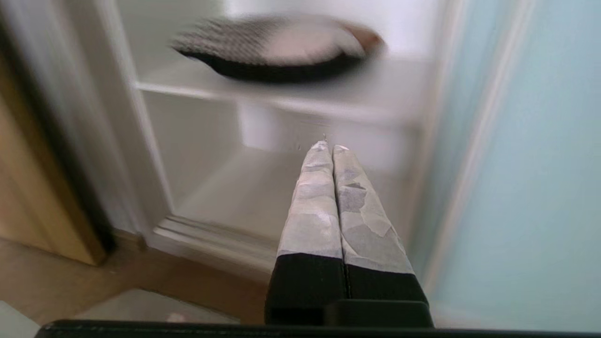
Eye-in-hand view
between the point at x=583, y=136 and the point at x=425, y=221 which is further from camera
point at x=425, y=221
Next, the distance between the pillow seen at x=277, y=49 and the point at x=442, y=265. In inches, please.
22.2
Distance of the point at x=583, y=136 relative to the point at x=180, y=116 (inches)?
36.3
Pick the farther one: the point at x=111, y=165 or the point at x=442, y=265.
point at x=111, y=165
Find the distance between the pillow seen at x=277, y=49 and the camera. In inches, please.
24.7
